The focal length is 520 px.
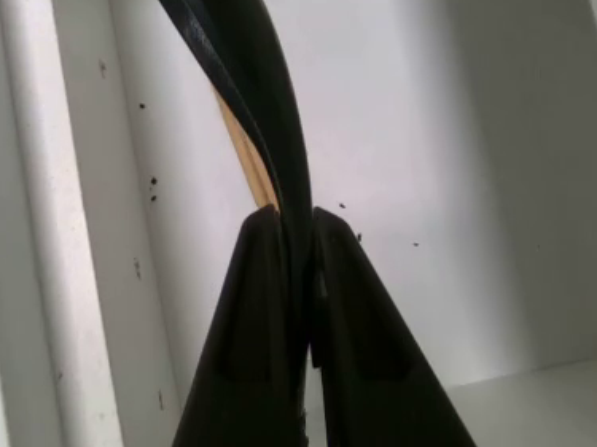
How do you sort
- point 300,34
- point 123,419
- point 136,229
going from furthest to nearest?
point 300,34 → point 136,229 → point 123,419

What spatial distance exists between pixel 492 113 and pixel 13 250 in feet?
0.873

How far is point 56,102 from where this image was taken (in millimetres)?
170

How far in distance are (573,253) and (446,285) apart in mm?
74

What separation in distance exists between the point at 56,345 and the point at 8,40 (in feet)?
0.334

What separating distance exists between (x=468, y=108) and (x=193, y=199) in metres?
0.169

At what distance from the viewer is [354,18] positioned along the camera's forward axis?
314 mm

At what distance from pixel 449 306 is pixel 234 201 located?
5.31 inches

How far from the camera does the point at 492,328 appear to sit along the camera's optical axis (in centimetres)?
29.3

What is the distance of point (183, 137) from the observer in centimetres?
30.3

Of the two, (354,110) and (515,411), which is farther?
(354,110)

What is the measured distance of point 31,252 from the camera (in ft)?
0.500

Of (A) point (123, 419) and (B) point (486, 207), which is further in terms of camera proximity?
(B) point (486, 207)

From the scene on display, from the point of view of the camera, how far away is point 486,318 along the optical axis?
0.293 metres

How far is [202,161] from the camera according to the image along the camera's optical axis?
301 millimetres

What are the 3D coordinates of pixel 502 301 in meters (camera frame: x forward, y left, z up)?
(0.295, -0.112, -0.044)

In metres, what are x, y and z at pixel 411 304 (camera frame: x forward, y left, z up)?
(0.292, -0.062, -0.046)

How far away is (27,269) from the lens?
0.148 m

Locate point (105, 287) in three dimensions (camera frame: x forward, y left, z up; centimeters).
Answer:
(17.5, 6.8, -2.2)

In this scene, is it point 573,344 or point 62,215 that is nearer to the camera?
point 62,215

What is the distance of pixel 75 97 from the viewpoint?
18.3cm

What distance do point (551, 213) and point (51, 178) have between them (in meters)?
0.264

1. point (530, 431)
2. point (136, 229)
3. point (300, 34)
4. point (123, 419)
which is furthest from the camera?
point (300, 34)
